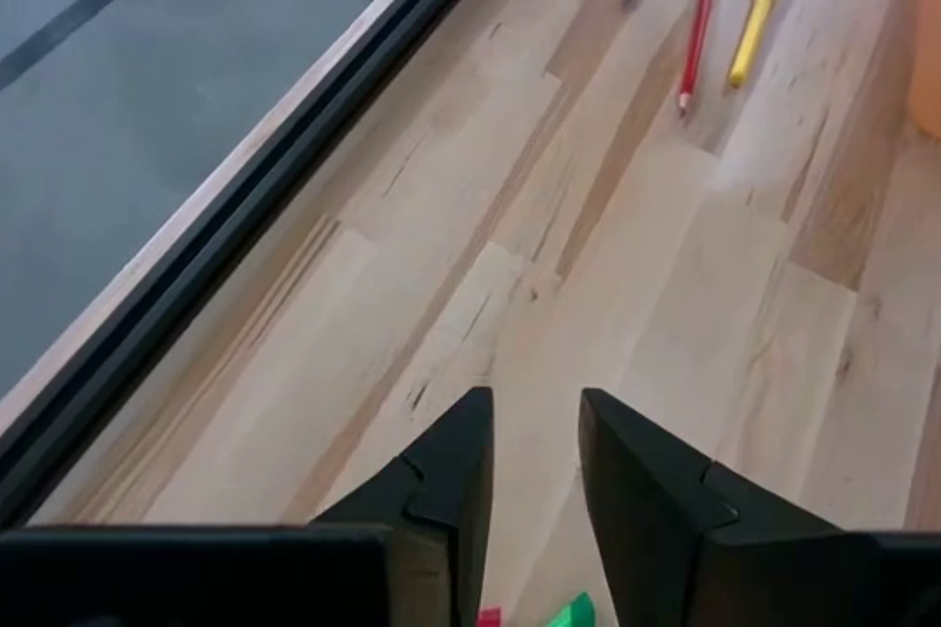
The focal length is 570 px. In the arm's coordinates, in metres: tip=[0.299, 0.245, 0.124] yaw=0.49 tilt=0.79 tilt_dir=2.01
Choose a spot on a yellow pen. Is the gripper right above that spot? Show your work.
Yellow pen: at (736, 77)
Going straight down, the gripper lands at: (504, 505)
Gap right in the picture ~ 0.141 m
Gap up in the picture ~ 0.242 m
Picture right, in the arm's axes = (cos(yaw), sin(yaw)) = (cos(0.49), sin(0.49)) = (0.882, 0.471)
Picture up, in the arm's axes = (-sin(yaw), cos(yaw)) = (-0.471, 0.882)
Move = gap right * picture right + gap up * picture up = 0.141 * (0.882, 0.471) + 0.242 * (-0.471, 0.882) = (0.010, 0.280) m
New position = tip + move = (0.299, 0.245) + (0.010, 0.280) = (0.309, 0.525) m
Length of the move = sqrt(0.010**2 + 0.280**2) = 0.280 m
Lined up (within 0.02 m)? 0.280 >= 0.02, so no
